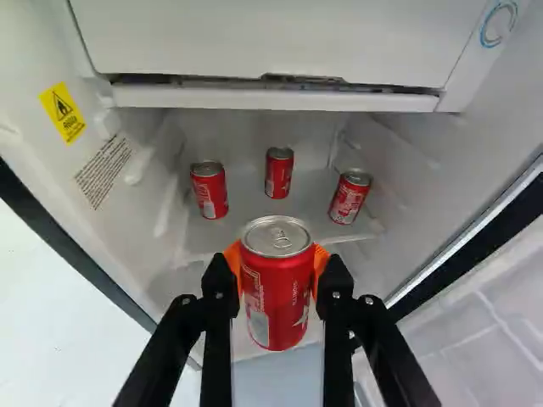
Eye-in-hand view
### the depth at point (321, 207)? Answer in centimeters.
I'd estimate 45.2 centimetres.

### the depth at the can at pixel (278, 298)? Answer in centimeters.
I'd estimate 14.2 centimetres.

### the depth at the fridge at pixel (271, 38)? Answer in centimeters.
I'd estimate 15.6 centimetres.

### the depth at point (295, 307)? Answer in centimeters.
I'd estimate 14.8 centimetres.

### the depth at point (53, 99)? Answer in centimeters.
I'd estimate 12.2 centimetres.

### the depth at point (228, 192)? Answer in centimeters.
I'd estimate 47.0 centimetres.

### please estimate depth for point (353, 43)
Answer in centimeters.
Its depth is about 17.1 centimetres.

